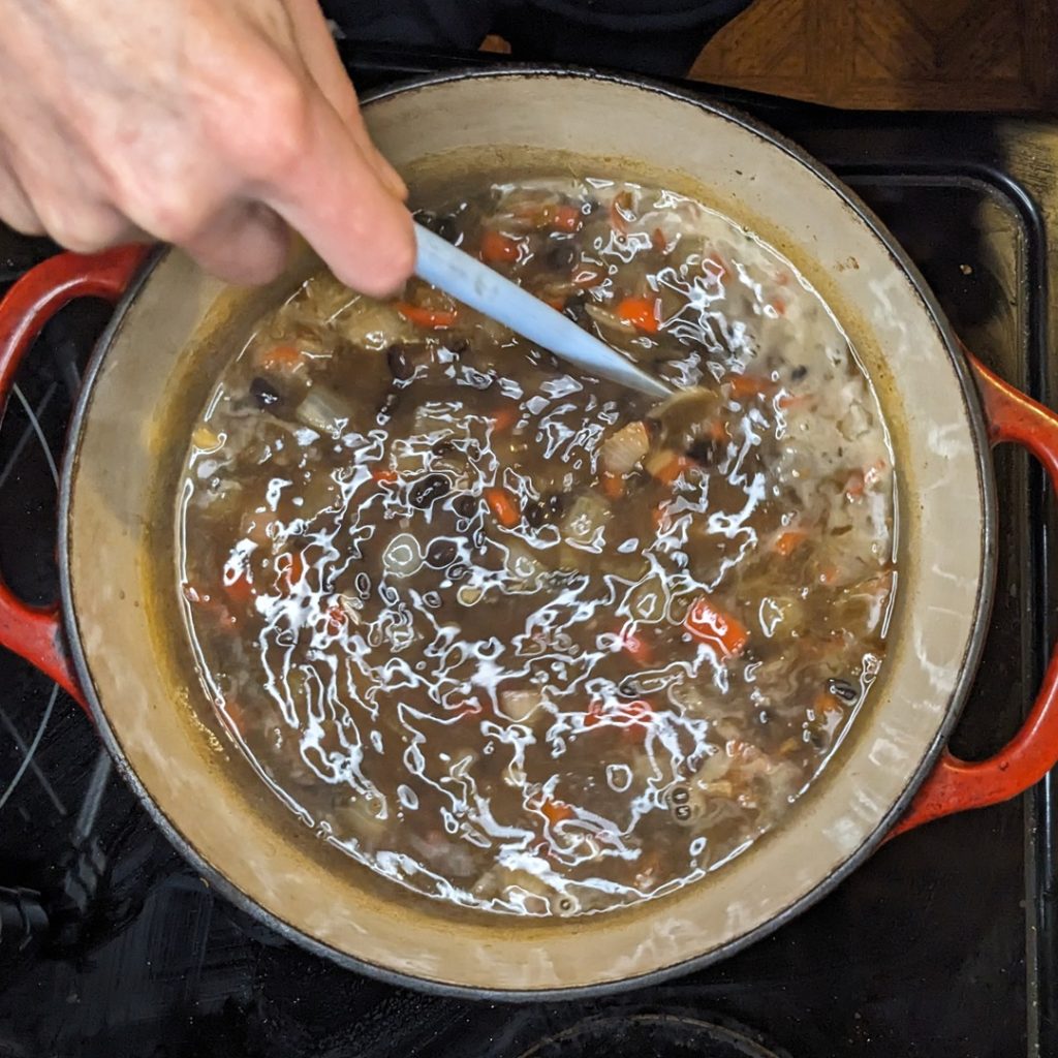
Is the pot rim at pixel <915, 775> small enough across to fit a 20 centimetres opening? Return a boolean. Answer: False
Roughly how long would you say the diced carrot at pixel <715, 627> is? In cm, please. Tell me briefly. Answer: My estimate is 2.0 centimetres.
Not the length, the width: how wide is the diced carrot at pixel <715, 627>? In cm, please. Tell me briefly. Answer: 1.1 centimetres
